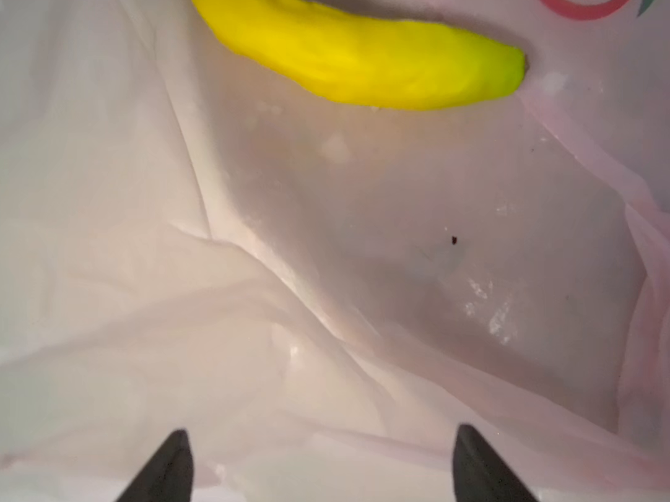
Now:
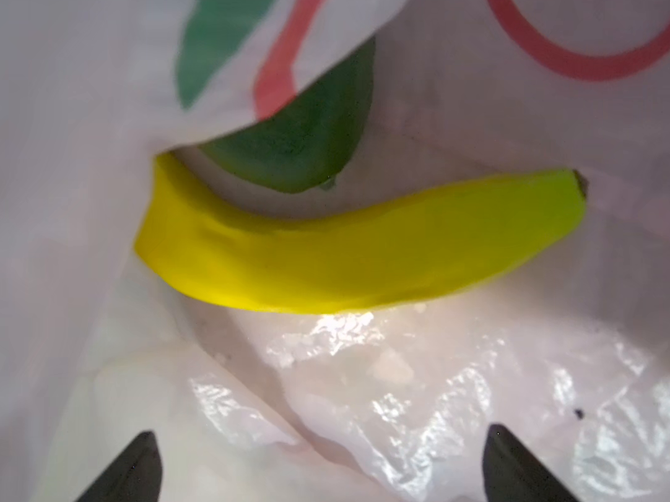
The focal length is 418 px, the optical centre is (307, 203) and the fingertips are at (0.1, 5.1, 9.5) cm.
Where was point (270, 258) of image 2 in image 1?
[304, 20]
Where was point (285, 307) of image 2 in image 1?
[291, 71]
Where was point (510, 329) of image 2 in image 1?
[432, 158]
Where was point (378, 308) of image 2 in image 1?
[345, 100]
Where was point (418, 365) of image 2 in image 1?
[357, 154]
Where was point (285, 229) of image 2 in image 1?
[320, 2]
